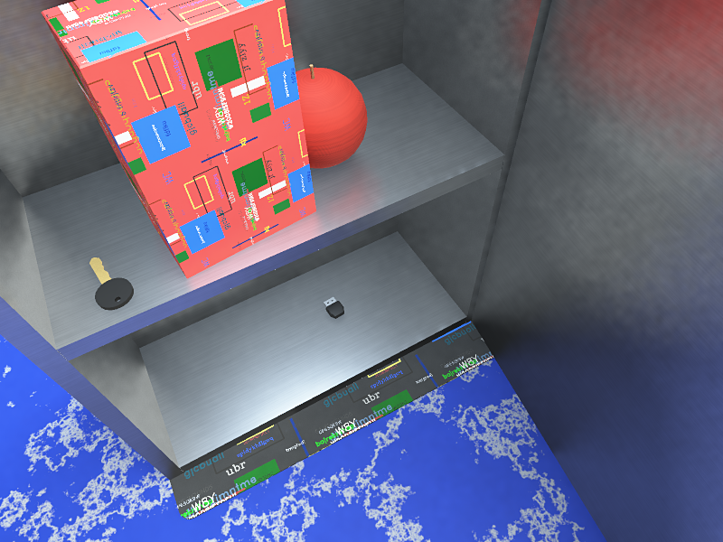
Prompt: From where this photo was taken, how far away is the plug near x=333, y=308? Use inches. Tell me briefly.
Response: Measured from the camera, the plug near x=333, y=308 is 24.8 inches away.

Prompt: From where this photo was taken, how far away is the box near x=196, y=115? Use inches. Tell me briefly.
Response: Measured from the camera, the box near x=196, y=115 is 11.2 inches away.

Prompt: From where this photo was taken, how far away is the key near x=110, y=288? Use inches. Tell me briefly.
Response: Measured from the camera, the key near x=110, y=288 is 14.0 inches away.

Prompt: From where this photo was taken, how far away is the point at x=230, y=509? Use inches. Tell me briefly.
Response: Measured from the camera, the point at x=230, y=509 is 20.6 inches away.

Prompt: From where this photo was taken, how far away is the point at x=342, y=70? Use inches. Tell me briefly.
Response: Measured from the camera, the point at x=342, y=70 is 19.1 inches away.

